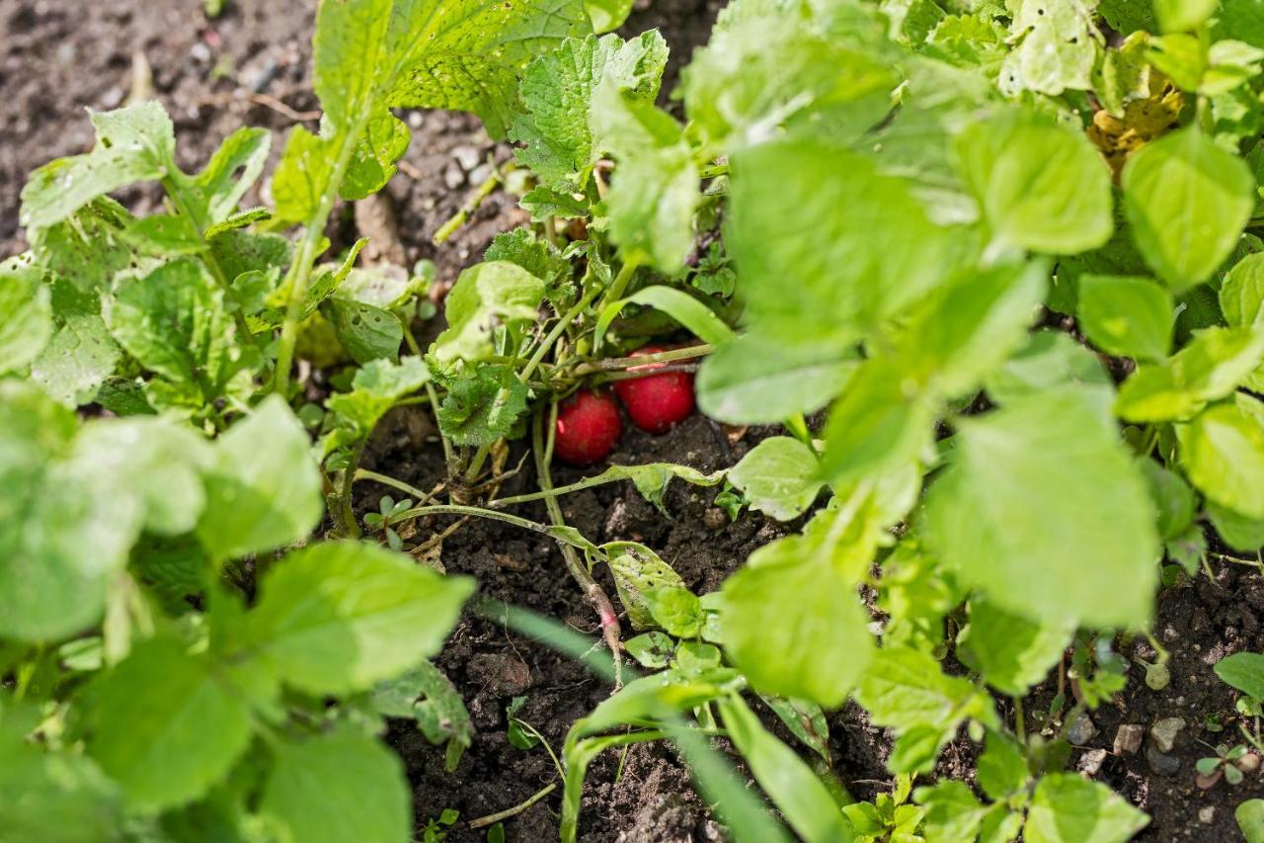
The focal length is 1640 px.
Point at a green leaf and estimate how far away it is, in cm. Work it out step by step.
Location: (1048, 514)
Edges: (965, 420), (1142, 623)
Apparent size = √((1142 - 965)² + (623 - 420)²) = 269 px
Real size ≈ 6.1 cm
Depth = focal length · real size / apparent size = 1640 · 6.1 / 269 = 37.2 cm
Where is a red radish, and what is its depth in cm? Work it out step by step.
Location: (656, 395)
Edges: (628, 370), (686, 418)
Apparent size = √((686 - 628)² + (418 - 370)²) = 75 px
Real size ≈ 2.6 cm
Depth = focal length · real size / apparent size = 1640 · 2.6 / 75 = 56.9 cm
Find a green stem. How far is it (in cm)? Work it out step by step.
Location: (312, 253)
Edges: (272, 387), (365, 109)
Apparent size = √((365 - 272)² + (387 - 109)²) = 293 px
Real size ≈ 8.5 cm
Depth = focal length · real size / apparent size = 1640 · 8.5 / 293 = 47.6 cm
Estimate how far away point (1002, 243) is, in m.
0.396
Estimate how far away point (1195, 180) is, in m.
0.412
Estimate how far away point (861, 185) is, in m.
0.380
